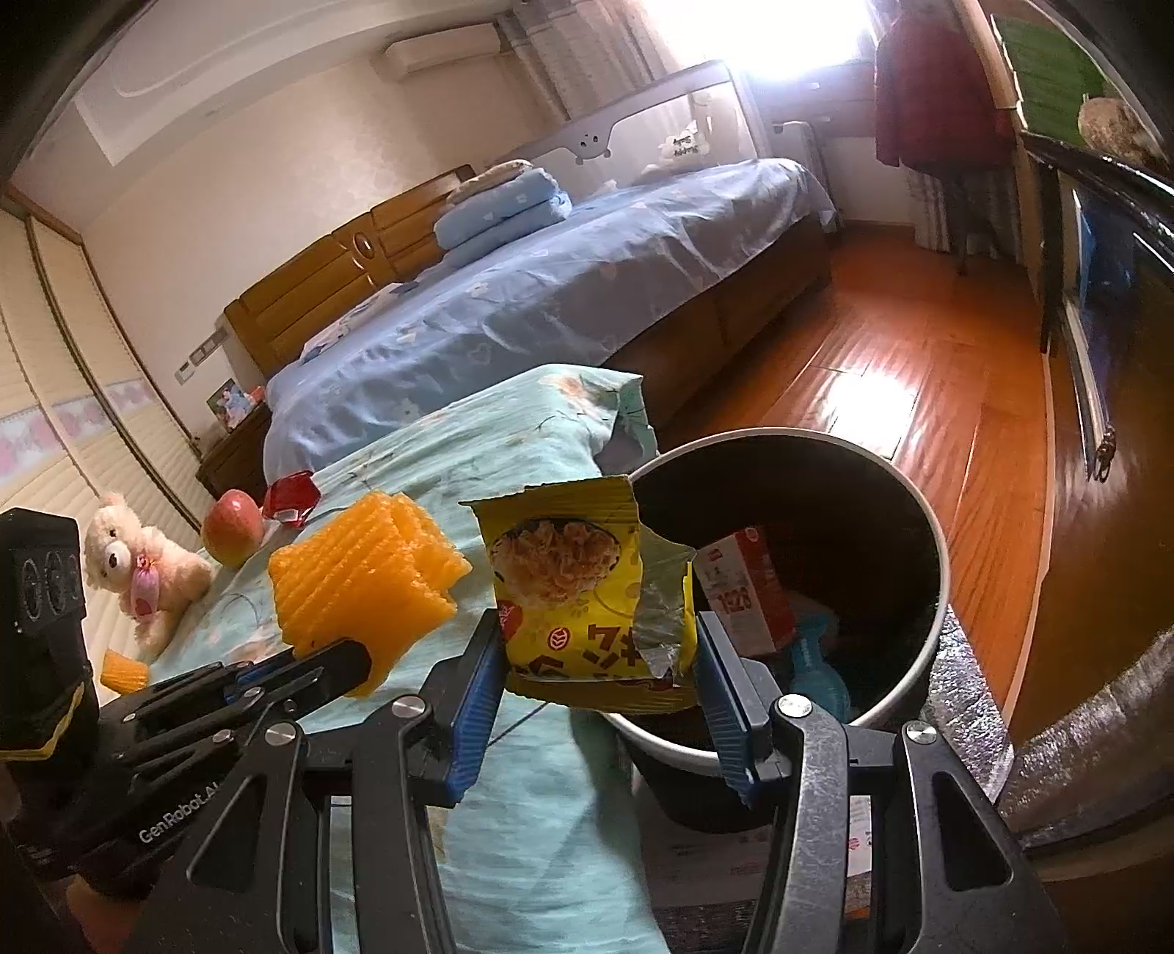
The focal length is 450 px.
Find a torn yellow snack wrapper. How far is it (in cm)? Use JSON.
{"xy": [588, 595], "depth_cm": 10.1}
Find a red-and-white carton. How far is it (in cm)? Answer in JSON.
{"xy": [745, 591], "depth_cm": 27.9}
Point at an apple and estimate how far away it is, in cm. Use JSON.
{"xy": [232, 525], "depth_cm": 39.5}
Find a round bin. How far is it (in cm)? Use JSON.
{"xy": [929, 551], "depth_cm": 17.5}
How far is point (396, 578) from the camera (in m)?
0.141
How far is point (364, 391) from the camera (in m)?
0.593
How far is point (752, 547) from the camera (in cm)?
28.2
